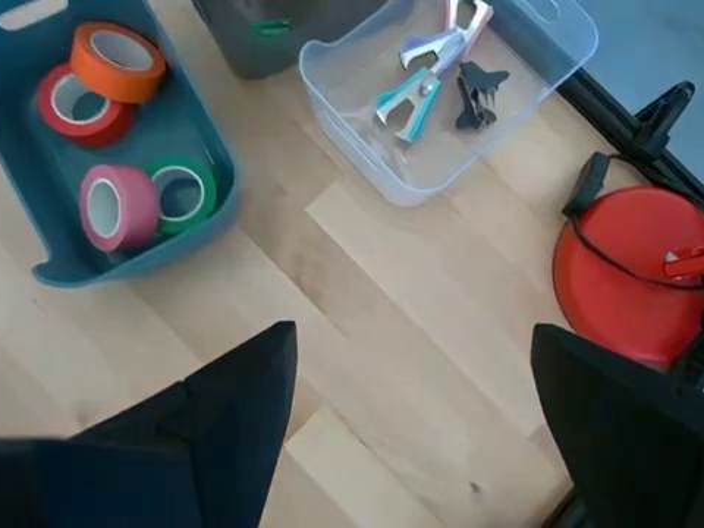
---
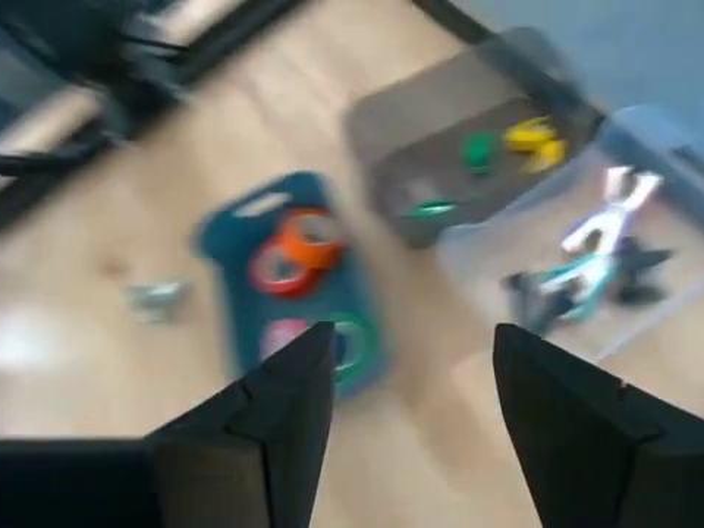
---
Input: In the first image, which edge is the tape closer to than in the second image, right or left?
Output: left
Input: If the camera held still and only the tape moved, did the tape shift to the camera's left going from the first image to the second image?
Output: no
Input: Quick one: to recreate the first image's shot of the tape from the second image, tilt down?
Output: yes
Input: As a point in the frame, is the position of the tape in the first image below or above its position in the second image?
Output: above
